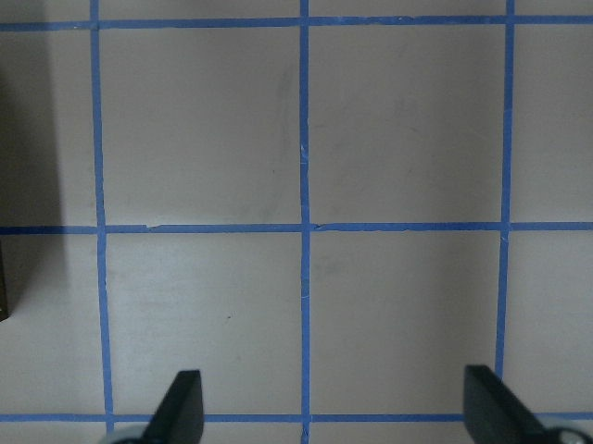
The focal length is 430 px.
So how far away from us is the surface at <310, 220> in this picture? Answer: I'd estimate 51.4 cm.
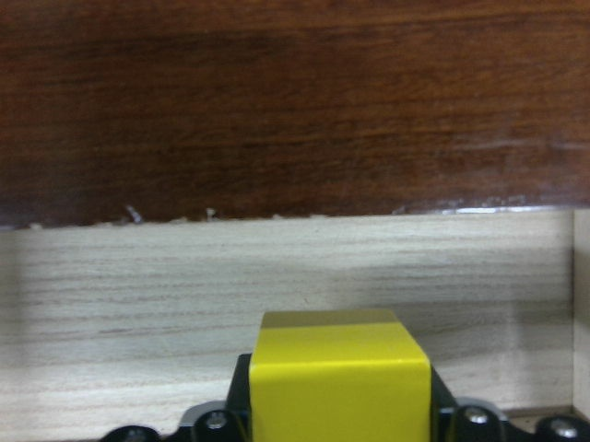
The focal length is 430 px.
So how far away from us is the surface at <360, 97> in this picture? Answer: I'd estimate 11.9 cm.
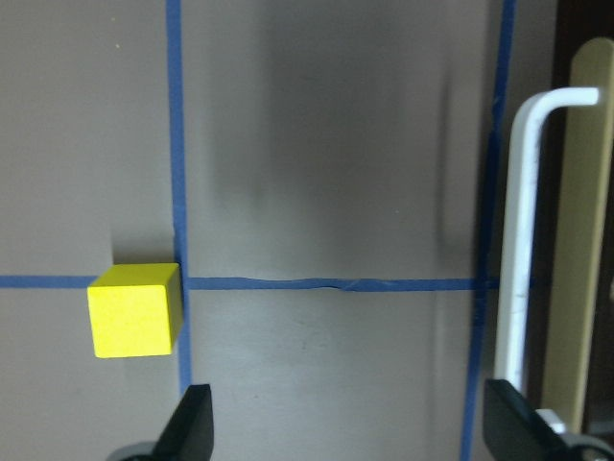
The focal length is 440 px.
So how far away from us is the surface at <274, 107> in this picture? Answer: I'd estimate 32.6 cm.
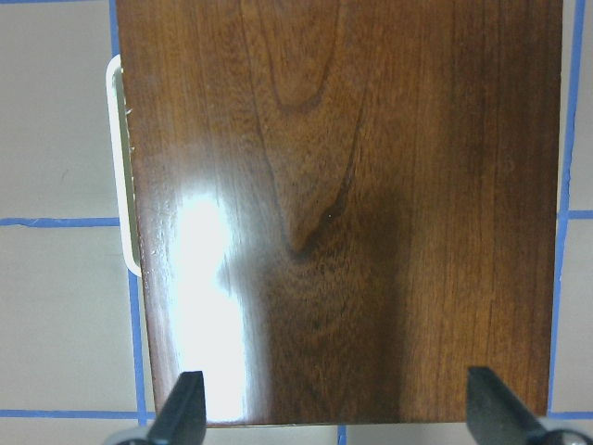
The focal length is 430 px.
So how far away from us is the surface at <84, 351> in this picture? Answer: I'd estimate 51.3 cm.
